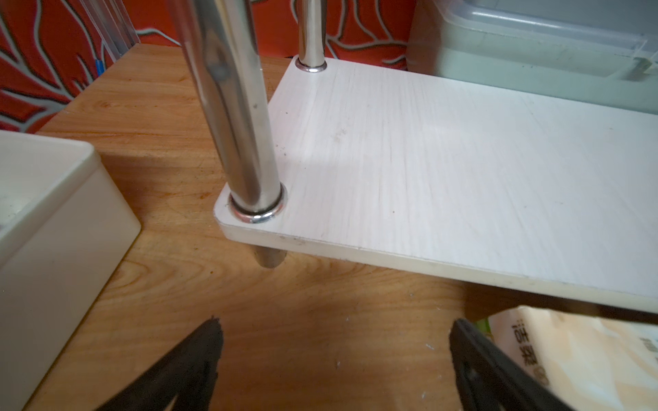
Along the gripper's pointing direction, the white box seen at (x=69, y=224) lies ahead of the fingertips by 4.0 cm.
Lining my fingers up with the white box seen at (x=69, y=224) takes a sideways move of 13.8 cm left.
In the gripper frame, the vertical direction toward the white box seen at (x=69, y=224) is up.
